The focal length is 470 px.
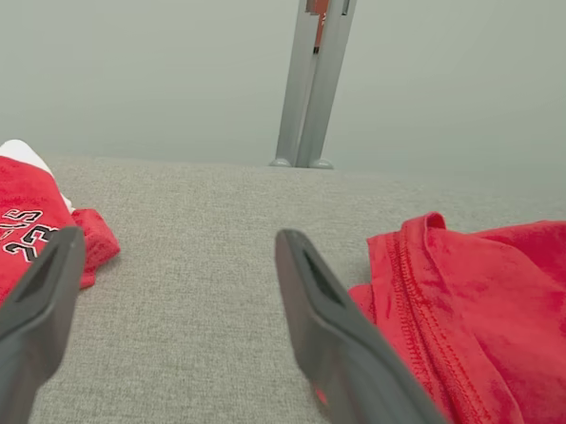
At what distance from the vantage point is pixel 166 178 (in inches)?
15.75

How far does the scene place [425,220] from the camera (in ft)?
0.914

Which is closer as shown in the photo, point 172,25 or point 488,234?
point 488,234

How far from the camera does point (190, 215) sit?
1.121 ft

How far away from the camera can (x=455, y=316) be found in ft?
0.778

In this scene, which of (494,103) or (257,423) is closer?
(257,423)

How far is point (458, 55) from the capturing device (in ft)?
2.461

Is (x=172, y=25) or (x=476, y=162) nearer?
(x=172, y=25)

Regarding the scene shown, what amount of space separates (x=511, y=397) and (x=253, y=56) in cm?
58.3

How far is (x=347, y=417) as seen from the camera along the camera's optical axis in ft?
0.238

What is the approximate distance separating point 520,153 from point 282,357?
73.5cm

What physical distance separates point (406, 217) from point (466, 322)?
6.24 inches

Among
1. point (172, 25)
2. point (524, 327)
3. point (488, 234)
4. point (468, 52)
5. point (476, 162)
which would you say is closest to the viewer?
point (524, 327)

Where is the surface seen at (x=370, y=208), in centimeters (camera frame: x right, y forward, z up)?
(6.6, 39.4, 0.2)

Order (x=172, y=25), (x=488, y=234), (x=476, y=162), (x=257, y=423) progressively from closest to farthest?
(x=257, y=423), (x=488, y=234), (x=172, y=25), (x=476, y=162)

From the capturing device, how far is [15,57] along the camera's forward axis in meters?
0.610

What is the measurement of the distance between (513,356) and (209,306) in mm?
143

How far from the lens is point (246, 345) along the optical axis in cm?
24.3

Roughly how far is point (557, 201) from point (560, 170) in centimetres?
46.4

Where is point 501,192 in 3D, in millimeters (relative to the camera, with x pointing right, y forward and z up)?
(190, 472, 17)

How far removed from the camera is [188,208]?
13.77 inches

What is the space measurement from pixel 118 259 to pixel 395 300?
0.161 metres

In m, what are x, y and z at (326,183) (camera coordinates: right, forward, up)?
(0.037, 0.436, 0.025)
